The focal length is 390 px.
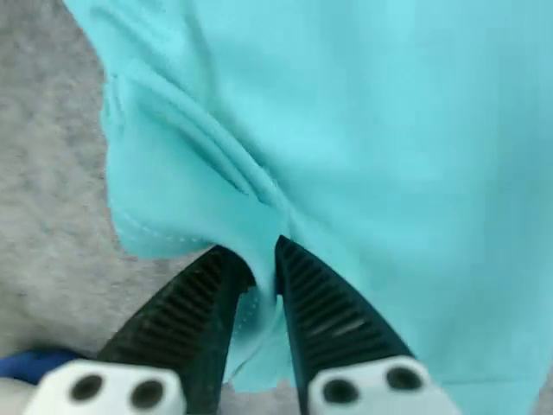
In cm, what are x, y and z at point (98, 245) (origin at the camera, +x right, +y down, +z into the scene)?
(-7.9, 2.0, 17.8)

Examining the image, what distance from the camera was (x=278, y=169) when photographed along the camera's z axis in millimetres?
134

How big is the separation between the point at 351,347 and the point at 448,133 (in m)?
0.074

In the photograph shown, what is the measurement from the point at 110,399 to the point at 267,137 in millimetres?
86

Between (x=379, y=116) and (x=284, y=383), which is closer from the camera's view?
(x=379, y=116)

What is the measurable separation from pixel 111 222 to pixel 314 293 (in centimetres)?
10.6

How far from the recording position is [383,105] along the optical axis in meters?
0.120

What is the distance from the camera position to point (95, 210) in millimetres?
168

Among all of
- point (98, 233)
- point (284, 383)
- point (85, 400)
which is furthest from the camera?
point (284, 383)

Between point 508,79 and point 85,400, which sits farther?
point 508,79

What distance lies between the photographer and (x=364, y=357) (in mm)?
82

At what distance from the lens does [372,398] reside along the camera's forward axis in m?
0.071

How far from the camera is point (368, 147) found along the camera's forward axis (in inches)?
4.97

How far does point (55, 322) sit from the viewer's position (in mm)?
213

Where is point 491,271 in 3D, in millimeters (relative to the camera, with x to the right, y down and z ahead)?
(79, 25, 141)

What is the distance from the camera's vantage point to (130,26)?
120 mm

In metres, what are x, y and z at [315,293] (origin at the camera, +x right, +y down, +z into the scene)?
(0.012, 0.024, 0.102)

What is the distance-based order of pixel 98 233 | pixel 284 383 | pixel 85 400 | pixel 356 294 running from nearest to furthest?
1. pixel 85 400
2. pixel 356 294
3. pixel 98 233
4. pixel 284 383

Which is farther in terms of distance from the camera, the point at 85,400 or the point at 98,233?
the point at 98,233

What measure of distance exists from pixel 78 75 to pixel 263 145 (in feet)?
0.229

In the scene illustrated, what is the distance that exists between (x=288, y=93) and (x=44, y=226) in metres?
0.130

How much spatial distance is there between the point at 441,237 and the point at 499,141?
0.037 metres

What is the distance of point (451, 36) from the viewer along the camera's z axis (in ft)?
0.353
